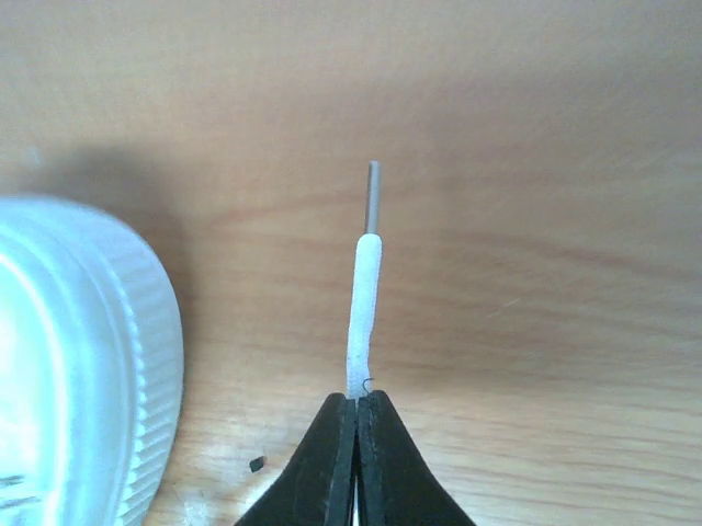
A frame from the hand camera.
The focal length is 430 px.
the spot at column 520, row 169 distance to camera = 13 cm
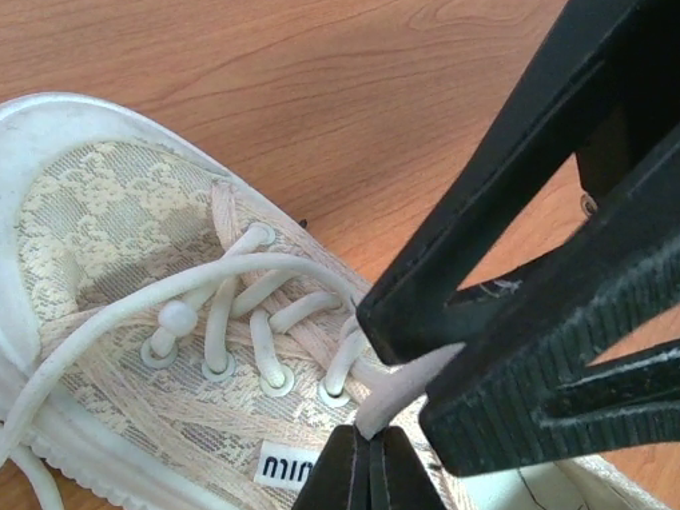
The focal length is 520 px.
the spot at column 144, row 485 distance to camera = 13 cm
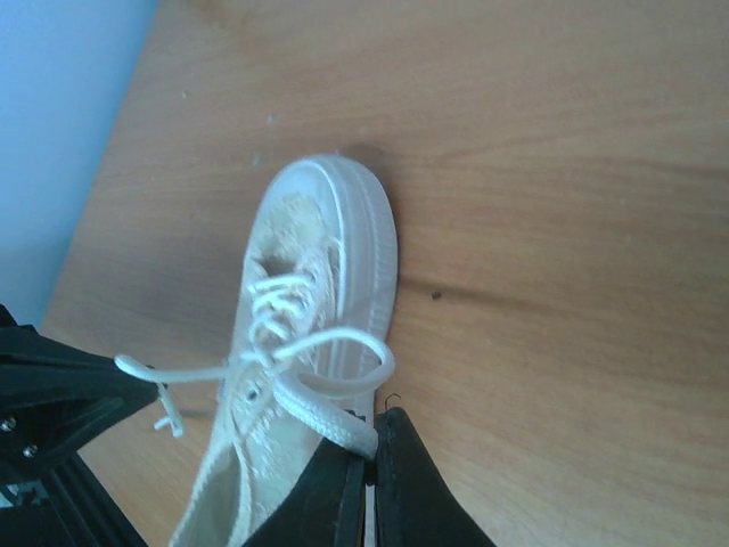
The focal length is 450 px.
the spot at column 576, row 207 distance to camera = 20 cm
